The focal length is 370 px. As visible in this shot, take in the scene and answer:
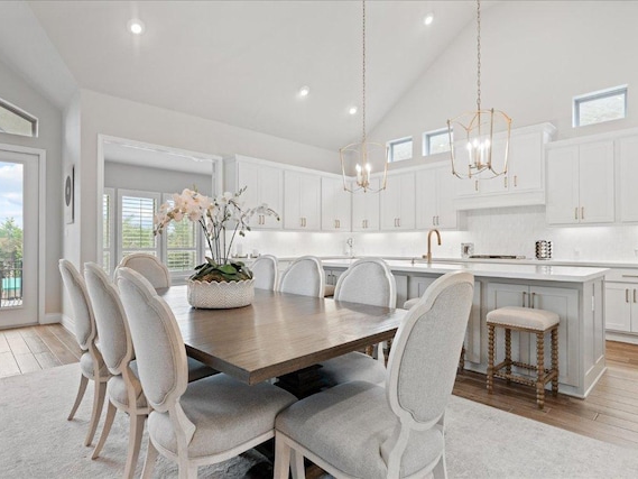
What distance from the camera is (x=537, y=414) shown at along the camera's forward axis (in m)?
2.55

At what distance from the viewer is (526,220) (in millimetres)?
5517

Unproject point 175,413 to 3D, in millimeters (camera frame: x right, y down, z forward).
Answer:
(-494, 597, 1276)

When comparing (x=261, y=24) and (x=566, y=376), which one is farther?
(x=261, y=24)

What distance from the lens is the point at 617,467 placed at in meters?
1.95

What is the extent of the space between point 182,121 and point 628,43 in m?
5.83

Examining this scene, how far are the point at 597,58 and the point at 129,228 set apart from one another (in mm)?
8285

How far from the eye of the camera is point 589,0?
5041 mm

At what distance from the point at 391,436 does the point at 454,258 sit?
495 cm

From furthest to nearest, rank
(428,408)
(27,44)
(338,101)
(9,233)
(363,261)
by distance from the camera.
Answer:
(338,101) > (9,233) > (27,44) > (363,261) > (428,408)

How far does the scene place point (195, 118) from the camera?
5266 mm

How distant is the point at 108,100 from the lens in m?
4.47

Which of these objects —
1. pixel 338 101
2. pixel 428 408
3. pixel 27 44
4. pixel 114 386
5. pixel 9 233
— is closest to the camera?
pixel 428 408

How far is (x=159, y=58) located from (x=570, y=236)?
571 cm

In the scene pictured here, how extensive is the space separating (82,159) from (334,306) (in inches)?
147

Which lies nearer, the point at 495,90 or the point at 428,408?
the point at 428,408

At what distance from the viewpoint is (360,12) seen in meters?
5.03

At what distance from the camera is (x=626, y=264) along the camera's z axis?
14.3 ft

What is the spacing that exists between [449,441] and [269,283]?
5.65 feet

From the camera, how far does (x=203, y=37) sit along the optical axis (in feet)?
14.1

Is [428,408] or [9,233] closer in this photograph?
[428,408]

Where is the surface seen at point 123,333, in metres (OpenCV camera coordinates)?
(-0.90, 0.44, 1.71)

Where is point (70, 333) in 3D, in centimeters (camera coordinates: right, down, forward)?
(-318, 120, 471)
